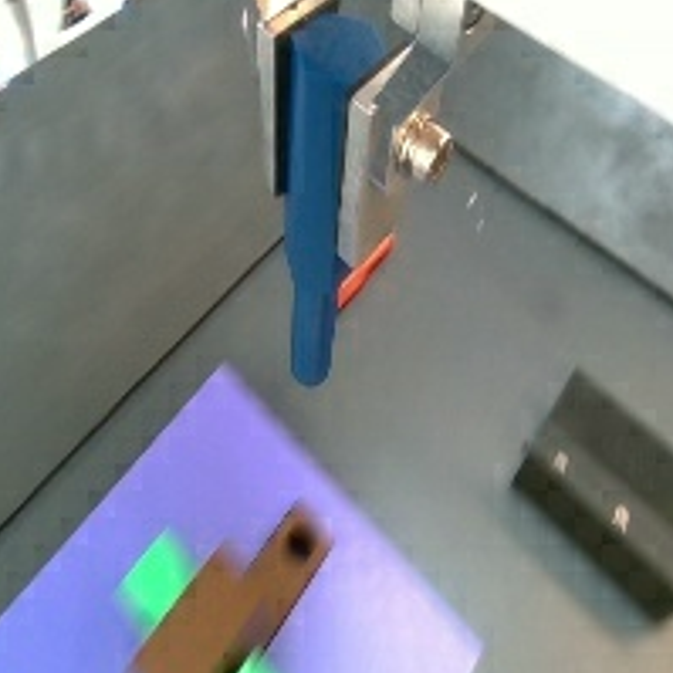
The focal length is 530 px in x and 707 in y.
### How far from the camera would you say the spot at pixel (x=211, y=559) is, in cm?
Estimated at 26.4 centimeters.

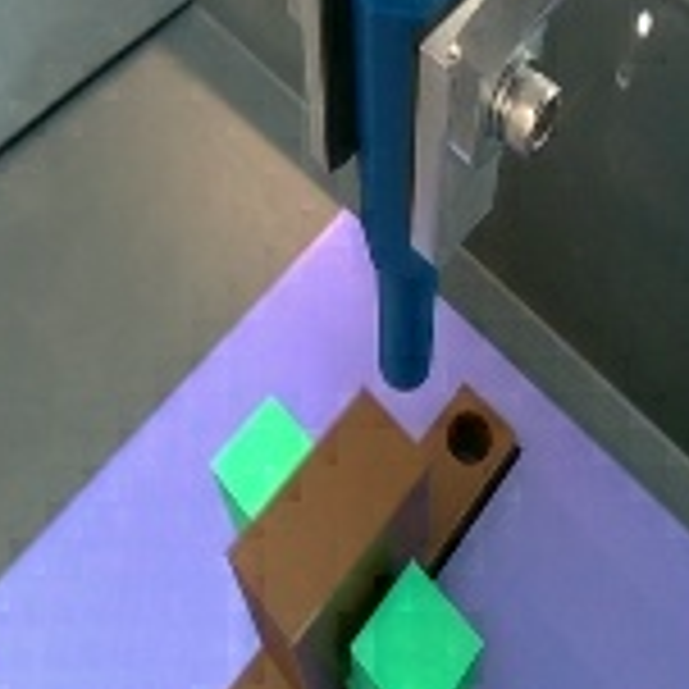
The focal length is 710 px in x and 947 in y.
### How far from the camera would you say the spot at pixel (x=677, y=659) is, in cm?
Estimated at 26.8 centimeters.

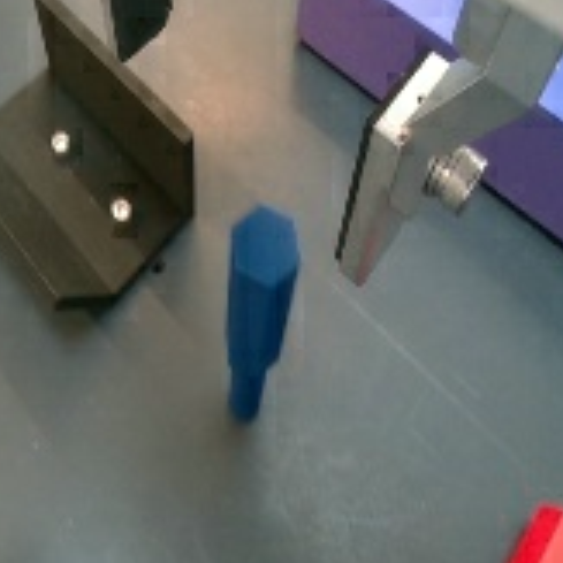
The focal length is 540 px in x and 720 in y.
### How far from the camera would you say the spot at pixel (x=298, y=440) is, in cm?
Estimated at 24.8 centimeters.

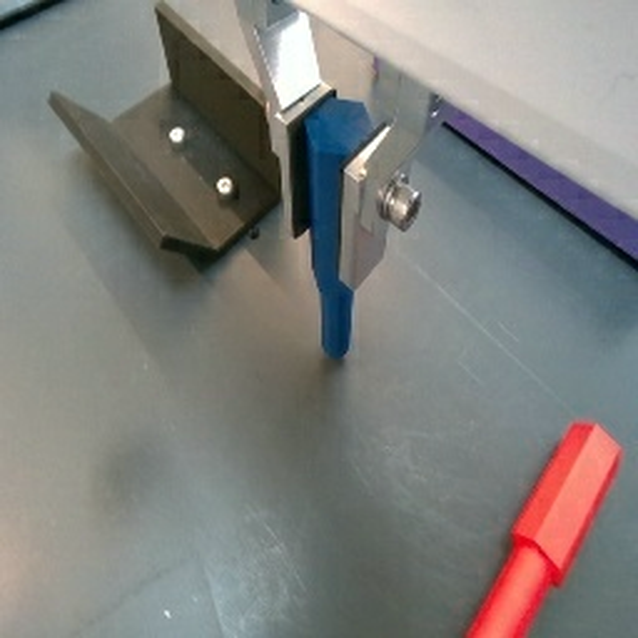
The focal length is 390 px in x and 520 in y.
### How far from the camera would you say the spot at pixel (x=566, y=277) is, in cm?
Estimated at 23.4 centimeters.

